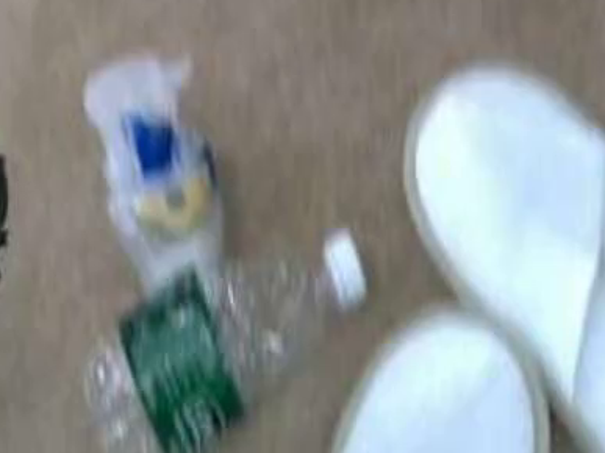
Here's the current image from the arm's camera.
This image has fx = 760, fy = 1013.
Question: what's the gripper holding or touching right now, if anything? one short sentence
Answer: it doesn't seem to be holding or touching anything.

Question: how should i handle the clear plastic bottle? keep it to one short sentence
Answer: grip it gently around the middle so the thin plastic doesn't get crushed.

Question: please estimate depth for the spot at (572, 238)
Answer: Looks like 382 mm.

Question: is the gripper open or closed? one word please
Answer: open

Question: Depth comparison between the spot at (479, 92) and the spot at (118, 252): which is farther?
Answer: The spot at (118, 252) lies farther out.

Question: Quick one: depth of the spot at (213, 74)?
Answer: 551 mm from the camera.

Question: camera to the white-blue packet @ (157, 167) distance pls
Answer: Roughly 465 mm.

